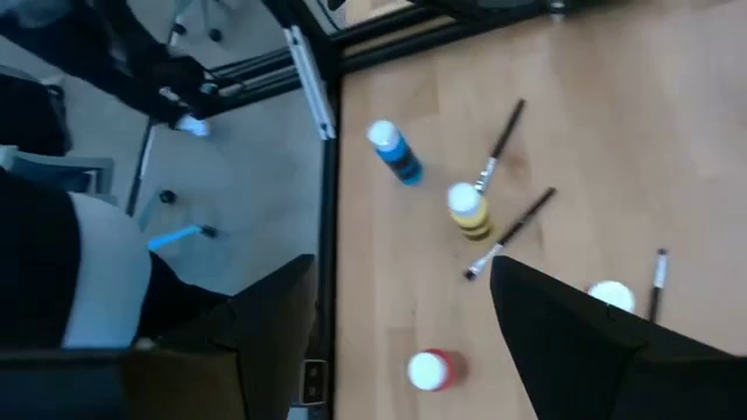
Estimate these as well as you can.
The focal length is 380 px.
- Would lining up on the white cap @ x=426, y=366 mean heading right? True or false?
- True
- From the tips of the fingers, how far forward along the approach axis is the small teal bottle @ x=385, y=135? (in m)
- 0.289m
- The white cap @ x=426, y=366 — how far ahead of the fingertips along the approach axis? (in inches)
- 5.3in
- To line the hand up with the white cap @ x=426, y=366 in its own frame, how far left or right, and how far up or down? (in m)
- 0.032m to the right, 0.164m down
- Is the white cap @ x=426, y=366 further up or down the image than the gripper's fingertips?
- Down
